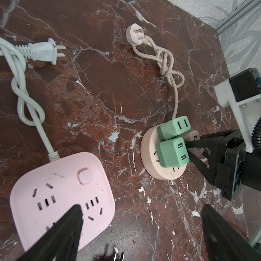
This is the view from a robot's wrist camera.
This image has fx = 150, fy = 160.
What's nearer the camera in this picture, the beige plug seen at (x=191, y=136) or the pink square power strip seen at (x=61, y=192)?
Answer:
pink square power strip
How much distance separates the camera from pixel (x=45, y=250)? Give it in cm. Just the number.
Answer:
6.5
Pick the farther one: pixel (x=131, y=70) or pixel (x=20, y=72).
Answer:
pixel (x=131, y=70)
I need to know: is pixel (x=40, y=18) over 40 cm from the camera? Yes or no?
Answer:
No.
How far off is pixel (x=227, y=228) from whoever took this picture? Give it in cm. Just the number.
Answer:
6.7
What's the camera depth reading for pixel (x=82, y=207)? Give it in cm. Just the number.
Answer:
18.2
